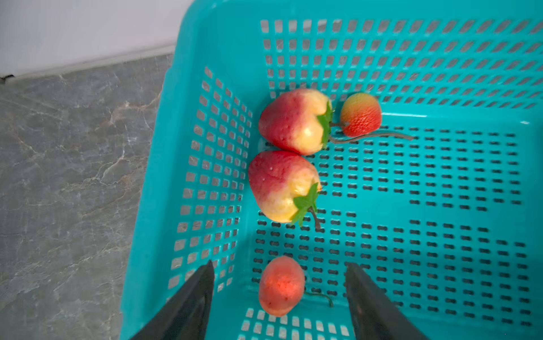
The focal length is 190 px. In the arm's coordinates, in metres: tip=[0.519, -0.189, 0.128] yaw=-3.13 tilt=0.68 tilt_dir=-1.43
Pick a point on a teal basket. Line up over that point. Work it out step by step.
Teal basket: pixel (430, 211)
Spot straight below the gripper: (283, 243)
Gap right in the image ≈ 0.146 m
Gap up in the image ≈ 0.029 m
Image right, in the arm's axes = (cos(yaw), sin(yaw)) = (cos(-3.13), sin(-3.13)) = (-1.000, -0.012)
Image up, in the arm's axes = (-sin(yaw), cos(yaw)) = (0.012, -1.000)
Move = gap right × image right + gap up × image up = 0.146 × (-1.000, -0.012) + 0.029 × (0.012, -1.000) = (-0.146, -0.031) m
Target = tip + move = (0.519, -0.189) + (-0.146, -0.031) = (0.373, -0.220) m
Length of the move = √((-0.146)² + (-0.031)²) = 0.149 m
Lined up to begin with (within 0.02 m)? 0.149 ≥ 0.02, so no
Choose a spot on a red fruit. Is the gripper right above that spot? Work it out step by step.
Red fruit: pixel (361, 117)
Spot straight below the gripper: (283, 243)
Gap right in the image ≈ 0.076 m
Gap up in the image ≈ 0.109 m
Image right, in the arm's axes = (cos(yaw), sin(yaw)) = (cos(-3.13), sin(-3.13)) = (-1.000, -0.012)
Image up, in the arm's axes = (-sin(yaw), cos(yaw)) = (0.012, -1.000)
Move = gap right × image right + gap up × image up = 0.076 × (-1.000, -0.012) + 0.109 × (0.012, -1.000) = (-0.075, -0.110) m
Target = tip + move = (0.519, -0.189) + (-0.075, -0.110) = (0.444, -0.299) m
Length of the move = √((-0.075)² + (-0.110)²) = 0.133 m
Lined up (within 0.02 m)? 0.133 ≥ 0.02, so no
